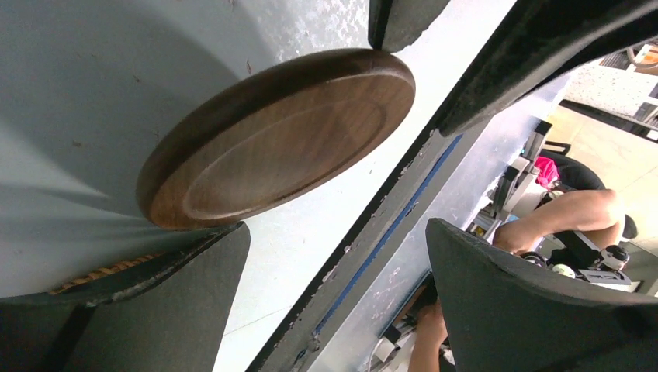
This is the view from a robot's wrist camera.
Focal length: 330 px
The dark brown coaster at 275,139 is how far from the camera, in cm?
I'd estimate 8.6 cm.
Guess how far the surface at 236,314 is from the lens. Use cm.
Around 19.1 cm.
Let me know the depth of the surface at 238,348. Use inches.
8.6 in or so.
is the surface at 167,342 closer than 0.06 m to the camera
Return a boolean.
False
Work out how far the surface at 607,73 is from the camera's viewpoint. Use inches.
Approximately 113.6 in.
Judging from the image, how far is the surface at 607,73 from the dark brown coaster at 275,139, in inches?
Looks like 150.7 in.
